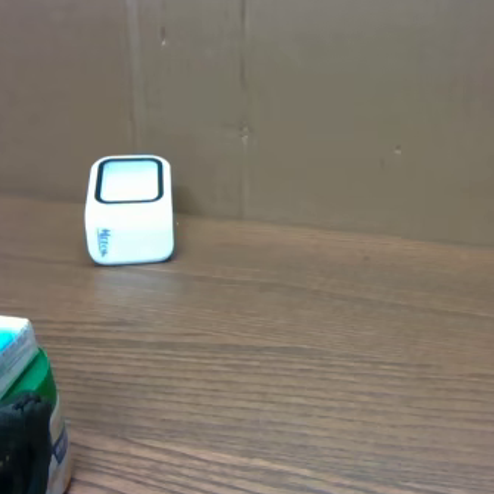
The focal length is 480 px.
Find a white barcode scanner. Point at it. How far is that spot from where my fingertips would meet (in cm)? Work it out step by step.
Where the fingertips would meet: at (301, 418), depth ≈ 9.5 cm
White barcode scanner: at (127, 210), depth ≈ 50.7 cm
Ahead = object depth - fingertip depth = 50.7 - 9.5 = 41.2 cm
Right of the fingertips ≈ -18.5 cm
Down from the fingertips ≈ -7.0 cm
Straight-line distance = √(ahead² + right² + down²) = √(41.2² + (-18.5)² + (-7.0)²) = 45.7 cm
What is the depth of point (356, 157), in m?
0.591
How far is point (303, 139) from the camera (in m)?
0.593
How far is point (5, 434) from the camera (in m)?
0.081
